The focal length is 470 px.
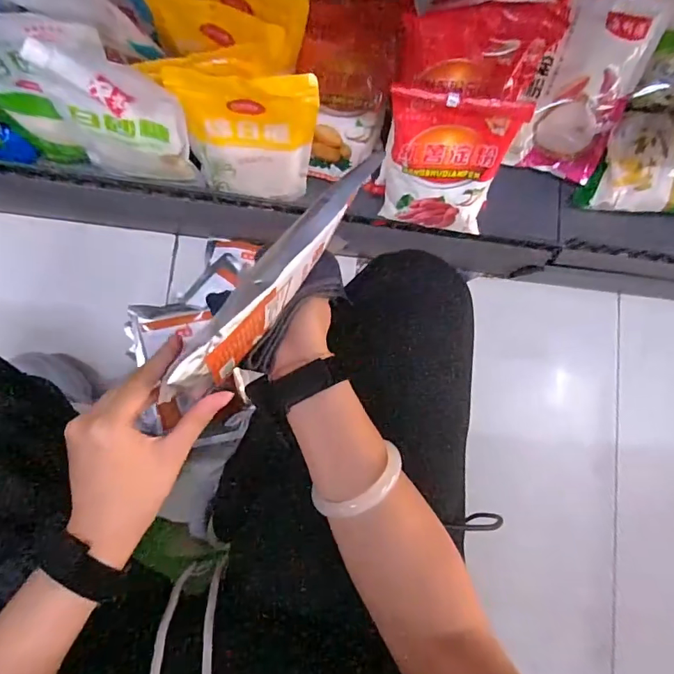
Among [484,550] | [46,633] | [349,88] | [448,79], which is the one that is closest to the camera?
[46,633]

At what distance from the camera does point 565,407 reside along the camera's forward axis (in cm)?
86.3

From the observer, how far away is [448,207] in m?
0.57

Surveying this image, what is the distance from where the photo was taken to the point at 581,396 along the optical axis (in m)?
0.84

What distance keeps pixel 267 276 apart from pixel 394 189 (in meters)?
0.34

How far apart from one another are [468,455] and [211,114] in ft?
2.57

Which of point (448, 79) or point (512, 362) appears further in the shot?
point (512, 362)

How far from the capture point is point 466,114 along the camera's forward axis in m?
0.49

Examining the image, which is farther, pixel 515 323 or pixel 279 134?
pixel 515 323

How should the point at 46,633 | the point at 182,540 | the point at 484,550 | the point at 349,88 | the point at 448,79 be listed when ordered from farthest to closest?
the point at 484,550 > the point at 182,540 > the point at 349,88 > the point at 448,79 > the point at 46,633

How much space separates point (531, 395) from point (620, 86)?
52.6 cm

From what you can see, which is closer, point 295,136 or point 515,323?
point 295,136

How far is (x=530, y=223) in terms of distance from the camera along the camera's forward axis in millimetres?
700

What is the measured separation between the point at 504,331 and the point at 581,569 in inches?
17.22

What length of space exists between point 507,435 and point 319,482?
2.212 ft

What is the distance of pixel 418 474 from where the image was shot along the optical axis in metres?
0.44

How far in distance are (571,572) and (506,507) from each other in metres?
0.15

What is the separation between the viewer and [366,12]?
53.3 cm

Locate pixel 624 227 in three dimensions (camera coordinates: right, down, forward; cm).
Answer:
(40.5, -15.5, 66.8)

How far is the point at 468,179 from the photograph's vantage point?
53.8 centimetres

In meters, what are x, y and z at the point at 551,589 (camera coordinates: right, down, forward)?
(0.379, 0.446, 0.837)

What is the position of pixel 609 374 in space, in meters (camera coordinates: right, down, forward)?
(0.476, 0.066, 0.828)

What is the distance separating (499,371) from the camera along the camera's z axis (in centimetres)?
94.9
